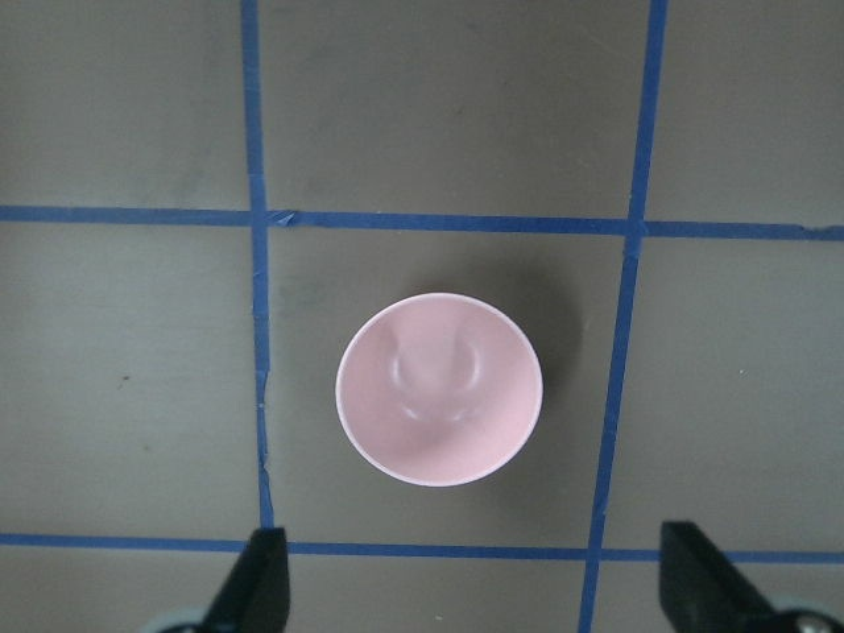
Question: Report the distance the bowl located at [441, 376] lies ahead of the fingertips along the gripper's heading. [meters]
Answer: 0.245

